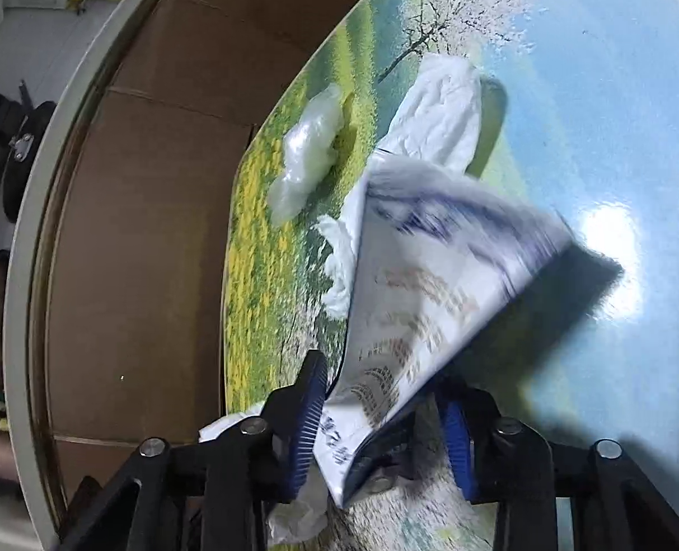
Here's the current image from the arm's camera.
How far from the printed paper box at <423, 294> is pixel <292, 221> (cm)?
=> 18.3 cm
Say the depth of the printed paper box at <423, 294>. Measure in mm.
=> 86 mm
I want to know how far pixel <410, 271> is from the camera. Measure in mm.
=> 88 mm
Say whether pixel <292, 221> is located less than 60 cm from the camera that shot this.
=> yes
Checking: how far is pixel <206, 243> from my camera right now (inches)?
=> 20.3 in
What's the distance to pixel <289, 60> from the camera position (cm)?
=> 64.3 cm
